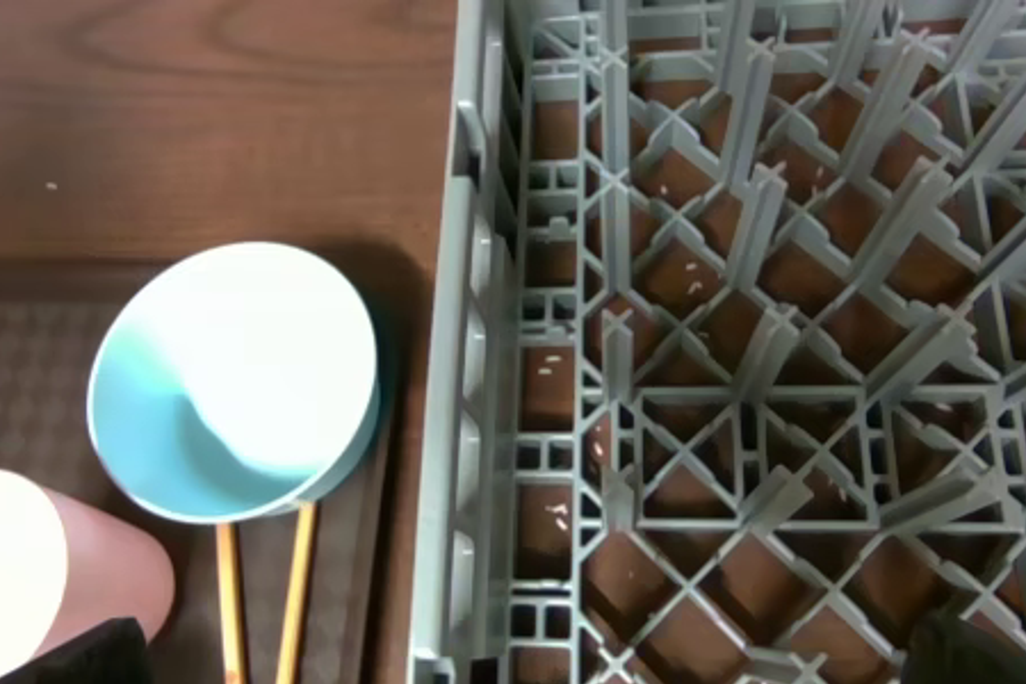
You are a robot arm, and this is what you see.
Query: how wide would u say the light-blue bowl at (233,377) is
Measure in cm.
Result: About 11.6 cm.
